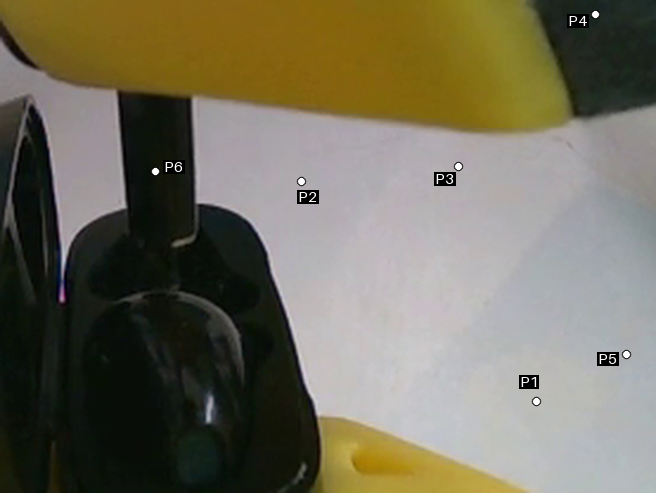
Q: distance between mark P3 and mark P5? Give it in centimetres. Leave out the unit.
8.8

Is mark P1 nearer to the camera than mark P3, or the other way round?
mark P1

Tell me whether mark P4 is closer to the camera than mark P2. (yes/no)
Yes.

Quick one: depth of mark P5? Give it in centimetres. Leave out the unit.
32.0

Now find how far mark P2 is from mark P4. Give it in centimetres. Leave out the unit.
25.1

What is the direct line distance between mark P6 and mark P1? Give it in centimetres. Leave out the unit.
21.6

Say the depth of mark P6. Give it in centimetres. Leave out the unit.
8.2

